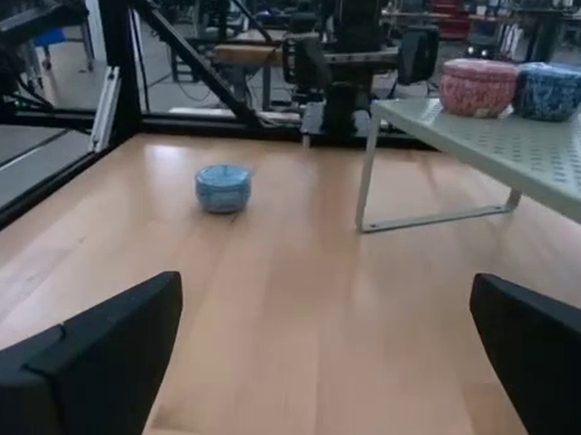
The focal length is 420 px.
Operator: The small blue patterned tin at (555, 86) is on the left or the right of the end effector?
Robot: right
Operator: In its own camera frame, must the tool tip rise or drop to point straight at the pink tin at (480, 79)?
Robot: up
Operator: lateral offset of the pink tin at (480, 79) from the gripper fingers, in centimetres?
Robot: 14.2 cm right
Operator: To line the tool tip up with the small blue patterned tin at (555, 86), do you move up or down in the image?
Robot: up
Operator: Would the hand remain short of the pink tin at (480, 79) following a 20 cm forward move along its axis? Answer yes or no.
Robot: yes
